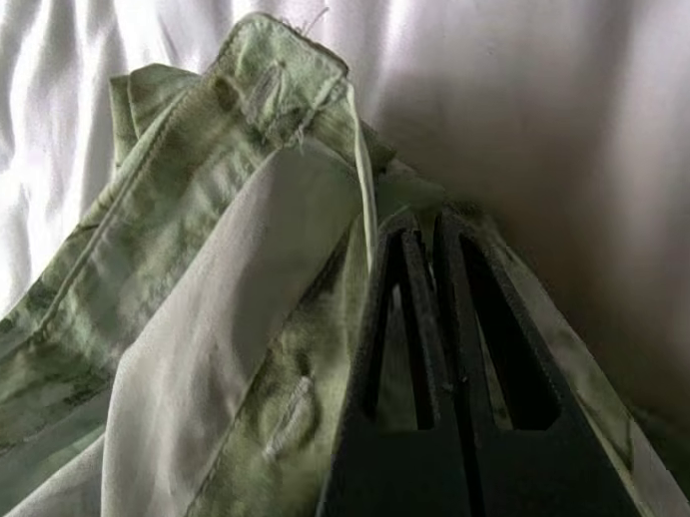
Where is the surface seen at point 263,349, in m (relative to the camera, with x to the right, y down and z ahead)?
(-0.018, 0.021, 0.148)

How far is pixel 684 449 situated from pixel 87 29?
0.799 ft

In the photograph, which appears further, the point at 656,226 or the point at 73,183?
the point at 73,183

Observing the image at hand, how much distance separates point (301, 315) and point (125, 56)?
149 mm

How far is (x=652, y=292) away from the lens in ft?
0.484

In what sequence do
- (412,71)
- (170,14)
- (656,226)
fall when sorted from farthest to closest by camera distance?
1. (170,14)
2. (412,71)
3. (656,226)

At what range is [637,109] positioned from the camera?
139mm

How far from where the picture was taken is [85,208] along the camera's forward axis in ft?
0.912

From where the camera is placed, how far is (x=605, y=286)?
15.4 centimetres

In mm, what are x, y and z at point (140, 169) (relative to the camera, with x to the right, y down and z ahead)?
(-56, -25, 180)

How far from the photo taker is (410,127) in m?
0.174

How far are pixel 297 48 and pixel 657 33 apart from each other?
0.080m

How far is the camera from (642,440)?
0.413 ft

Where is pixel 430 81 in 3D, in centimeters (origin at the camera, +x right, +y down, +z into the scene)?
(2.3, -4.6, 16.7)

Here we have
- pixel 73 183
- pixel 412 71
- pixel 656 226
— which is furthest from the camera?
pixel 73 183

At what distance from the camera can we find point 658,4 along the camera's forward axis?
13.1 centimetres

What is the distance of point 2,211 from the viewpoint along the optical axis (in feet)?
1.052

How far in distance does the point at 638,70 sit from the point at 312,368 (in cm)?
9.8

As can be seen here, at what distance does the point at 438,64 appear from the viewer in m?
0.164

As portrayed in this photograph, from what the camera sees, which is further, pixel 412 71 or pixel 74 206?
pixel 74 206

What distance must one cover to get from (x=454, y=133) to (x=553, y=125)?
0.026 meters

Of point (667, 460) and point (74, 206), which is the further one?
point (74, 206)

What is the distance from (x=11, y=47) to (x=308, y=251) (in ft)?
0.675
